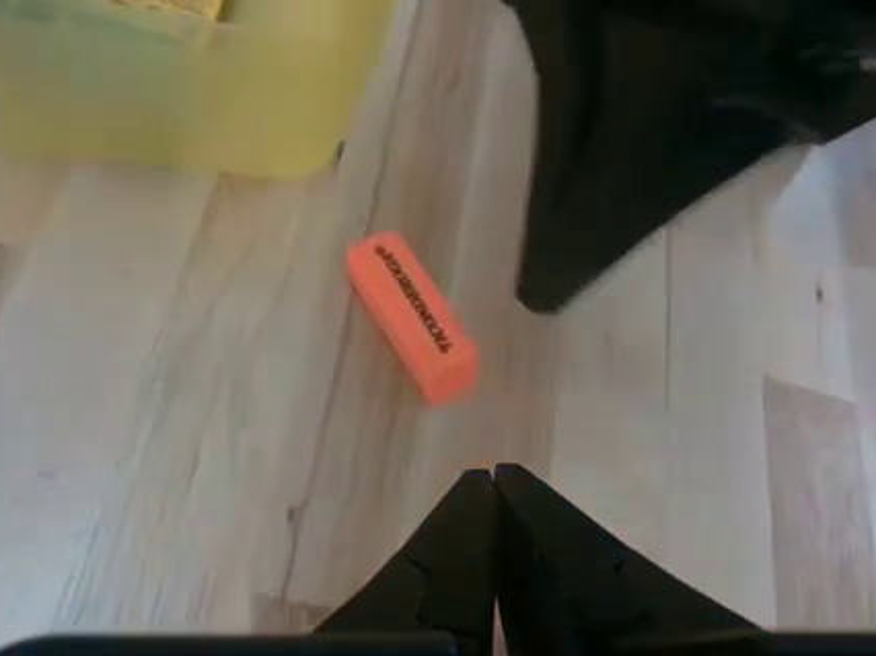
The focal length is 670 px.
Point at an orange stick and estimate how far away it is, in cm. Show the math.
Location: (406, 305)
Endpoints: (364, 241), (464, 392)
Span in pixels = sqrt((464 - 364)^2 + (392 - 241)^2) = 181 px
Actual span ≈ 6.1 cm
Distance from the camera = focal length * actual span / span in pixels = 670 * 6.1 / 181 = 22.6 cm
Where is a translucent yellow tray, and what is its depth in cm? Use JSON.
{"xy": [214, 85], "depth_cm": 19.2}
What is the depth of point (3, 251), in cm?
19.8
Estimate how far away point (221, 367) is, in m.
0.204
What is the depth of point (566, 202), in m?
0.166
